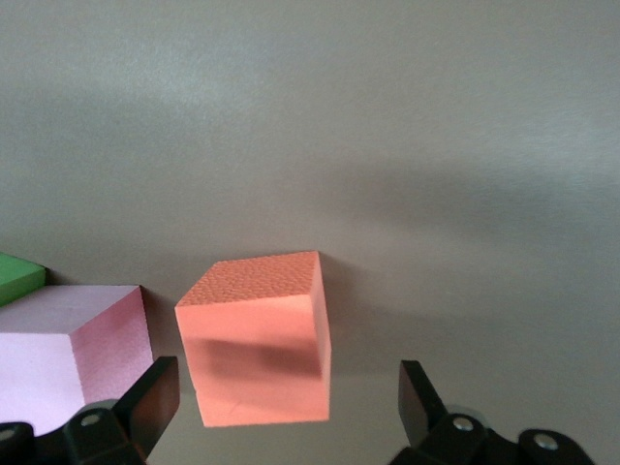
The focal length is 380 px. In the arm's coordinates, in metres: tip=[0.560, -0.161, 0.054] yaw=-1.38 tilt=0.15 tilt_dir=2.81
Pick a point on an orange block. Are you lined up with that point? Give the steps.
Orange block: at (257, 339)
Where the gripper would land: (289, 378)
Gap right in the image ≈ -0.012 m
Gap up in the image ≈ 0.021 m
Image right, in the arm's axes = (cos(yaw), sin(yaw)) = (cos(-1.38), sin(-1.38)) = (0.190, -0.982)
Image up, in the arm's axes = (-sin(yaw), cos(yaw)) = (0.982, 0.190)
Move = gap right * image right + gap up * image up = -0.012 * (0.190, -0.982) + 0.021 * (0.982, 0.190) = (0.018, 0.016) m
New position = tip + move = (0.560, -0.161) + (0.018, 0.016) = (0.578, -0.145) m
Distance to move = sqrt(0.018^2 + 0.016^2) = 0.024 m
Lined up (within 0.02 m)? 0.024 >= 0.02, so no
